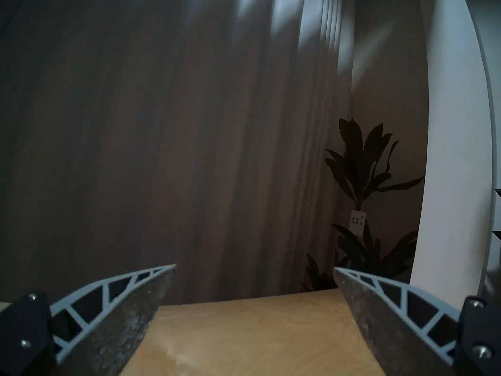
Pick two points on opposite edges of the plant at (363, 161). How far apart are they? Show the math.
Real span ~ 35.3 cm
Edge pixels: (336, 181), (387, 145)
Span in pixels = sqrt((387 - 336)**2 + (181 - 145)**2) = 62 px
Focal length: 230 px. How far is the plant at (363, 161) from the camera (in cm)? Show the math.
Distance from the camera = focal length * real span / span in pixels = 230 * 35.3 / 62 = 131.0 cm
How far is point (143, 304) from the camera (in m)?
0.08
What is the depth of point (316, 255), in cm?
143.3
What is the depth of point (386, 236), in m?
1.33
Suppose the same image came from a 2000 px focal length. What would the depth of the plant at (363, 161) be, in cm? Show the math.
Distance from the camera = focal length * real span / span in pixels = 2000 * 35.3 / 62 = 1138.7 cm
